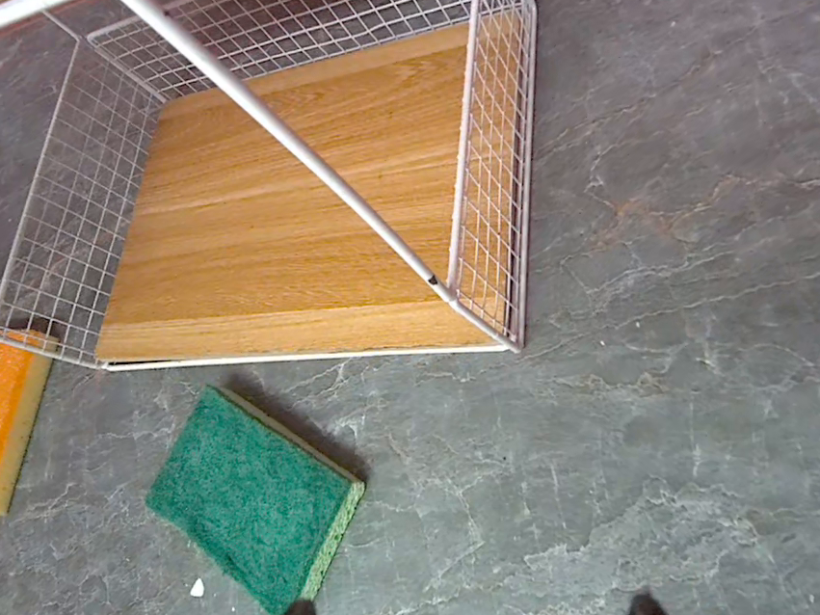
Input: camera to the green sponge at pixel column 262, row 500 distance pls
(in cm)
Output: 33.4
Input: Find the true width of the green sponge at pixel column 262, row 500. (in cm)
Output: 7.1
